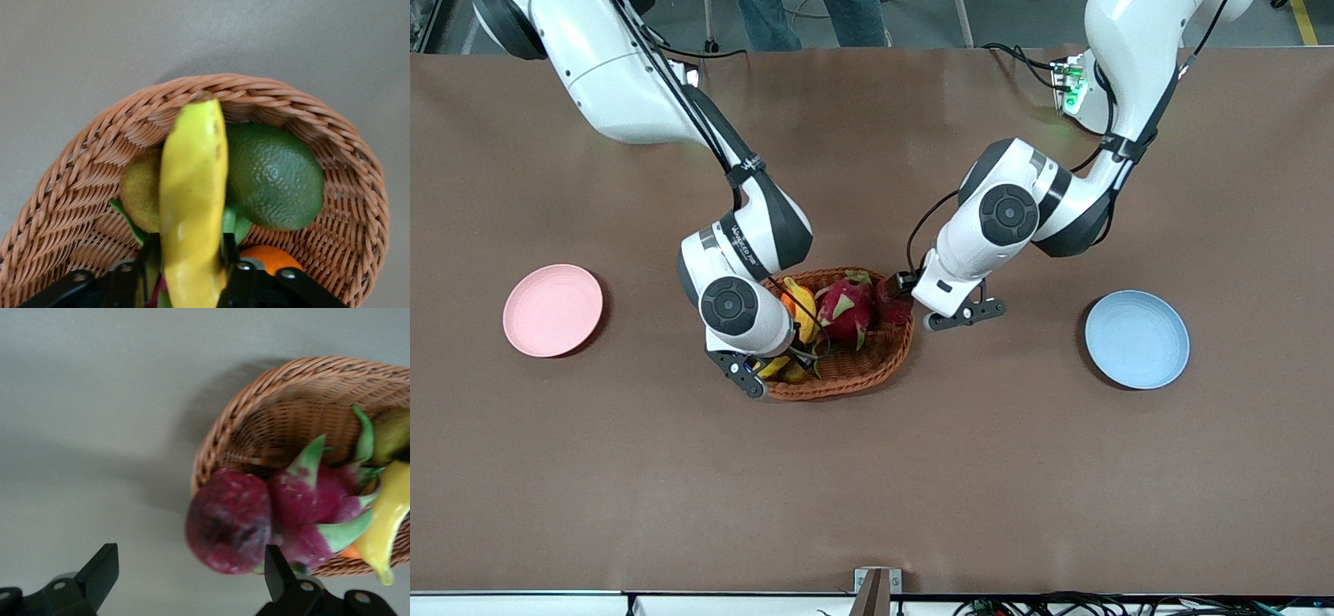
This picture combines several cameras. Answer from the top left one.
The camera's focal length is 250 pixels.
**How far apart are the point at (122, 290) and the banana seen at (191, 211) in real space, point to point in inches?**
2.1

**Are the camera and the point at (223, 201) separated by more than 9 inches?**
no

**How far would I have to move to get from the point at (222, 106) to the point at (103, 49) in a straight line in inches?**
4.5

**Along the viewing direction, how far away is the point at (222, 106) in inches?**
5.9

**From this vantage point, how far off is the banana seen at (191, 211) in inches?**
5.4

**Tell me the distance between the point at (345, 256) and the point at (223, 201). (Unit: inches)**
4.9

